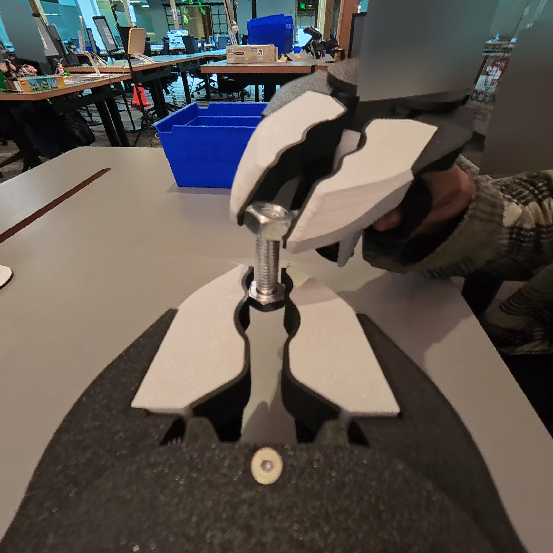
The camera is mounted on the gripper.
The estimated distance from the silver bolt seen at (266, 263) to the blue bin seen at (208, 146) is 40 centimeters.
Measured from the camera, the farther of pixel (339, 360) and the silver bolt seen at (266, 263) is the silver bolt seen at (266, 263).
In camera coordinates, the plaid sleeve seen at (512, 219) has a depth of 28 centimeters.
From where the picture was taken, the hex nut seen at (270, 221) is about 9 centimeters away.
